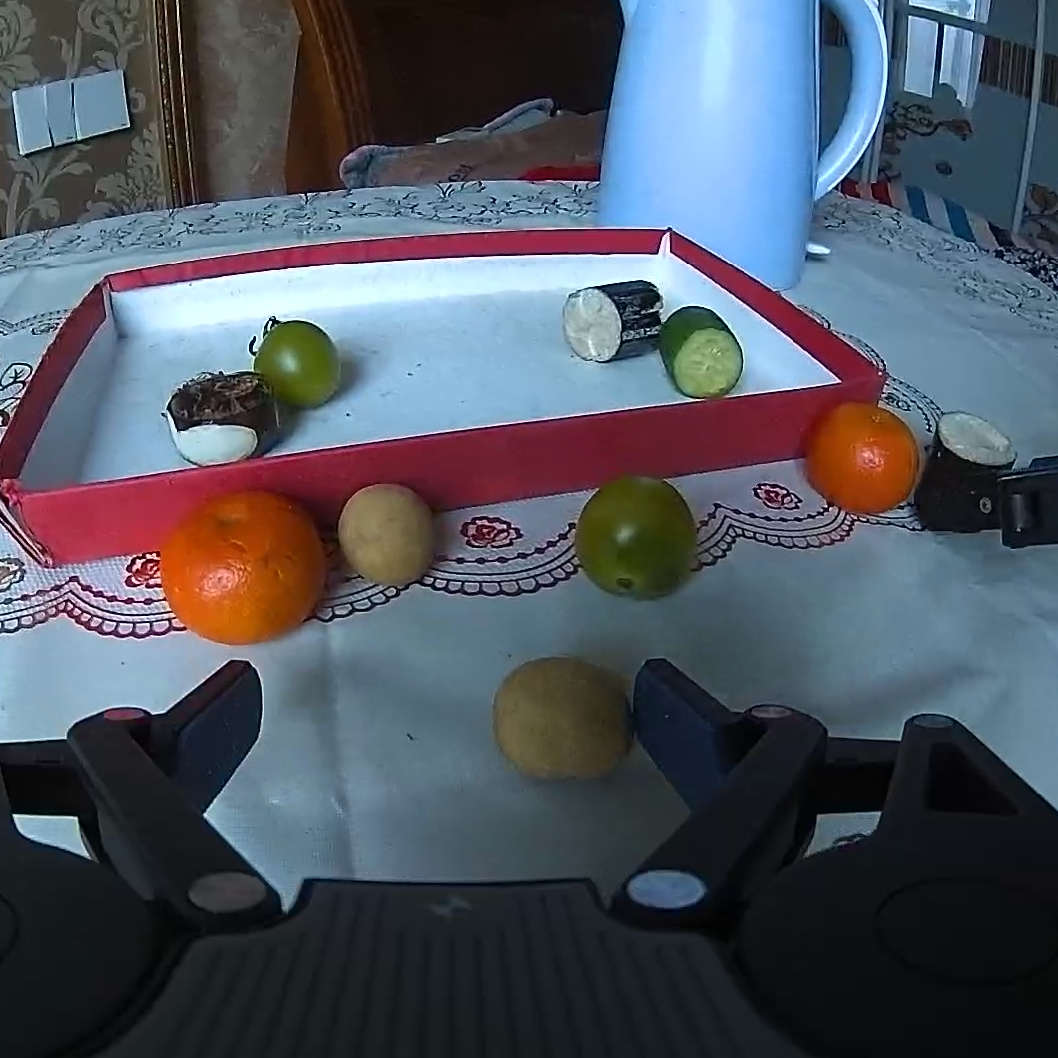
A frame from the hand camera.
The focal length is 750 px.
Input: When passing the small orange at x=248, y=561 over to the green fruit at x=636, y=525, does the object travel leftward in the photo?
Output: no
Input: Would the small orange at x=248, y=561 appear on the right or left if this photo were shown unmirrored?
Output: left
